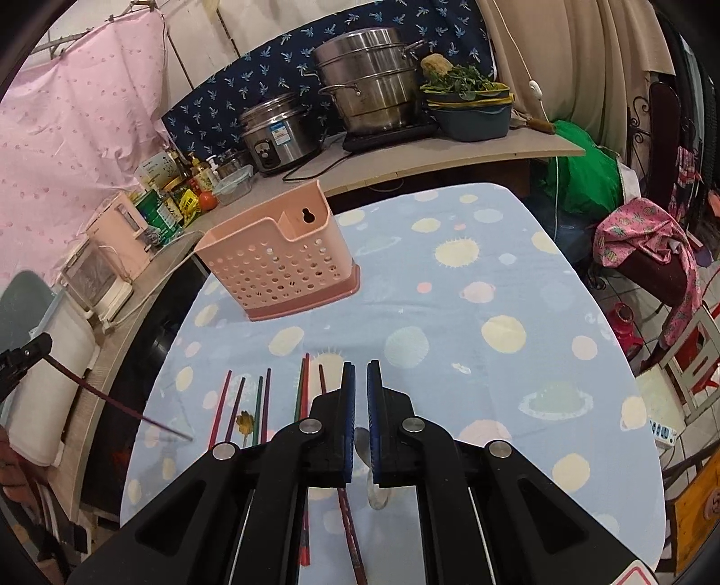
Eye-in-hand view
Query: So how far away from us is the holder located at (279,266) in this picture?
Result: 33.7 cm
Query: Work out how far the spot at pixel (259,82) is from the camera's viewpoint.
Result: 80.8 cm
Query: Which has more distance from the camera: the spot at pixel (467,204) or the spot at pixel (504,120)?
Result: the spot at pixel (504,120)
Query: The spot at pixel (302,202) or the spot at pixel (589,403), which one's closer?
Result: the spot at pixel (589,403)
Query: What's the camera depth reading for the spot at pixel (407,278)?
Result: 35.8 cm
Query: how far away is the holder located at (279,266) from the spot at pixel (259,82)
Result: 101.3 cm
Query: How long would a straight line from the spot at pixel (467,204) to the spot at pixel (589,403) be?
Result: 37.2 cm
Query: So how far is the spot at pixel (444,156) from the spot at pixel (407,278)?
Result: 38.7 cm
